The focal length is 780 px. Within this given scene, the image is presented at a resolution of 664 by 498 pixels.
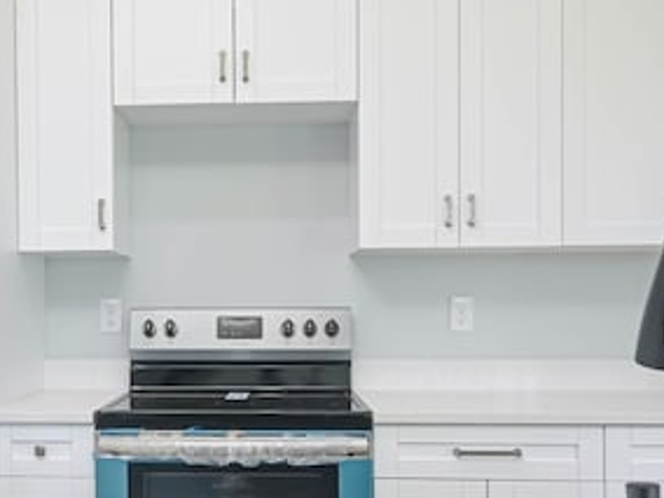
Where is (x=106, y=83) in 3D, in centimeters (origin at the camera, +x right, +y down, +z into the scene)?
(-73, -54, 247)

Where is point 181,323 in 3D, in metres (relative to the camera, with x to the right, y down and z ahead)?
(-0.52, 0.26, 2.63)

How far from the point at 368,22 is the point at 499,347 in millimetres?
1209

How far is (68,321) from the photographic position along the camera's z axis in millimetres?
2736

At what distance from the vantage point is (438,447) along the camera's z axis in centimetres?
225

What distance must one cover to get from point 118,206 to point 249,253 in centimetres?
51

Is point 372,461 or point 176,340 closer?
point 372,461

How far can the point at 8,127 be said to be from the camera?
7.76ft

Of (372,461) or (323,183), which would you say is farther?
(323,183)

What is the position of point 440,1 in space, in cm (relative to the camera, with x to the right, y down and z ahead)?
(33, -78, 257)

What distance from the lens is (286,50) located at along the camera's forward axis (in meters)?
2.53

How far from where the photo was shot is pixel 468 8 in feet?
8.46

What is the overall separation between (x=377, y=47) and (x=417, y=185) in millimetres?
454

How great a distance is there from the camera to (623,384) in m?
2.87

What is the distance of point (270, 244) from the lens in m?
2.82

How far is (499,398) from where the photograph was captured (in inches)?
103

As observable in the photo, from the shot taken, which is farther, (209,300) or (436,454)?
(209,300)

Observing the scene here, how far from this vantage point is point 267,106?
2559 mm

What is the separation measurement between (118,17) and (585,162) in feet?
5.09

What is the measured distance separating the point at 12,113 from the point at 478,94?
1484 millimetres

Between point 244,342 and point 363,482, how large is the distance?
0.69m
